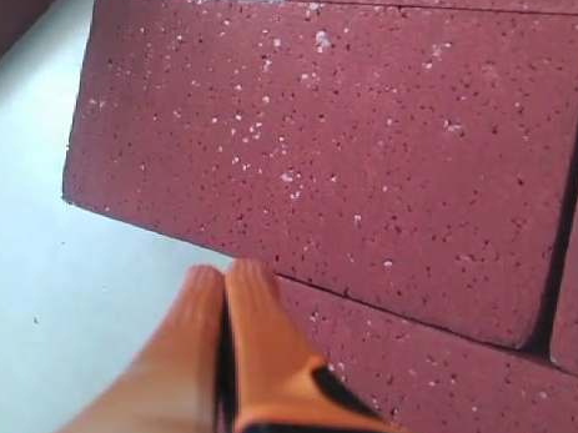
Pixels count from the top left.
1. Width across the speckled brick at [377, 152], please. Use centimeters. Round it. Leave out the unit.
12
